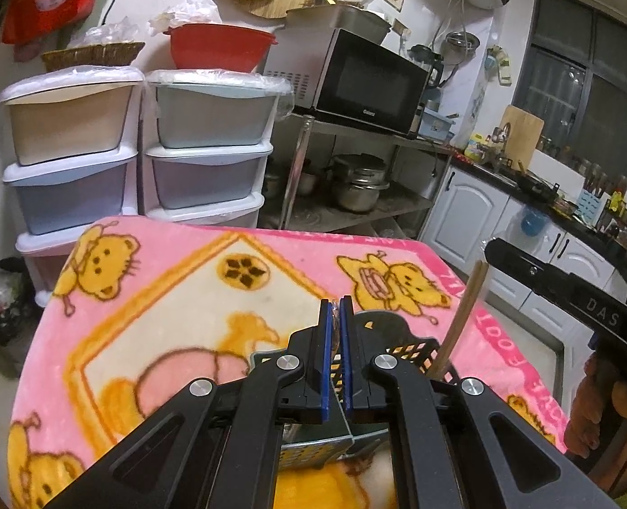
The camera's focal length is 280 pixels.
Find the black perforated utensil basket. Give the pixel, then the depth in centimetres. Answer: 415,347, 24.3 cm
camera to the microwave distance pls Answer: about 69.3 cm
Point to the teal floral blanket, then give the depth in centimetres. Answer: This image doesn't seem to have a teal floral blanket in it.
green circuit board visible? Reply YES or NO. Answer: NO
